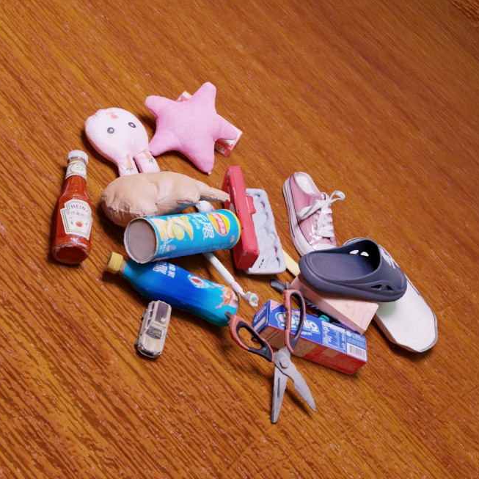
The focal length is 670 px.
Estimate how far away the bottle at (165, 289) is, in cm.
106.4
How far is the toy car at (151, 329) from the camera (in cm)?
101.8
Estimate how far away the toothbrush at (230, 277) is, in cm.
111.8
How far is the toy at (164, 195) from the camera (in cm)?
114.5
